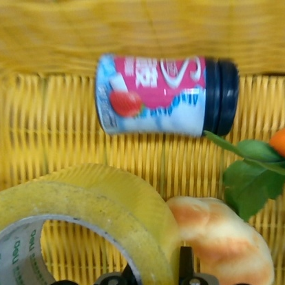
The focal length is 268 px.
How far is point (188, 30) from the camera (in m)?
0.15
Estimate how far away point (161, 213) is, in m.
0.14
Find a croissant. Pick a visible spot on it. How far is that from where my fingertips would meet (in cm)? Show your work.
Where the fingertips would meet: pixel (164, 263), depth: about 16.4 cm
Croissant: pixel (225, 241), depth: about 17.2 cm
Ahead = object depth - fingertip depth = 17.2 - 16.4 = 0.8 cm
Right of the fingertips: about 3.9 cm
Down from the fingertips: about -1.1 cm
Total distance = sqrt(ahead^2 + right^2 + down^2) = sqrt(0.8^2 + 3.9^2 + (-1.1)^2) = 4.1 cm
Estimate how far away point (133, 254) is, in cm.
11.3
